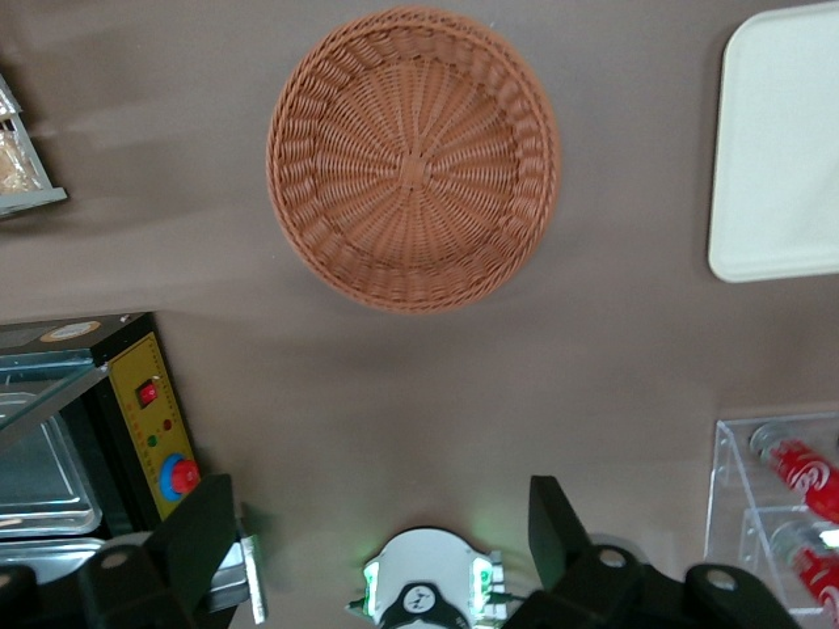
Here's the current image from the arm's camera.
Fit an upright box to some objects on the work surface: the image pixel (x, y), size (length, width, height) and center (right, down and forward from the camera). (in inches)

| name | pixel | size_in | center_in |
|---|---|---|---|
| round wicker basket | [413, 155] | [11.2, 11.0, 2.2] | [-0.2, -5.8, 20.9] |

